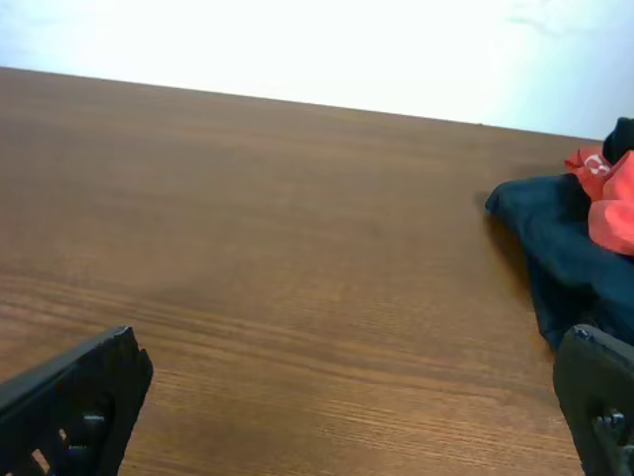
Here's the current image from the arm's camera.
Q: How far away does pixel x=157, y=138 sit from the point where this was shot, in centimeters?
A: It's roughly 51.6 centimeters from the lens.
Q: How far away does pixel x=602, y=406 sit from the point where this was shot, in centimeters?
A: It's roughly 7.9 centimeters from the lens.
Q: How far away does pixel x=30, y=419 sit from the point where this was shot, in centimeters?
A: It's roughly 6.7 centimeters from the lens.
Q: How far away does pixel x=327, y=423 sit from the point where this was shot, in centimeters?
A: It's roughly 25.4 centimeters from the lens.
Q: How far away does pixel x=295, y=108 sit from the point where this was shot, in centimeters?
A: It's roughly 59.5 centimeters from the lens.
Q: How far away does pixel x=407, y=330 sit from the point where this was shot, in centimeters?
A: It's roughly 30.8 centimeters from the lens.
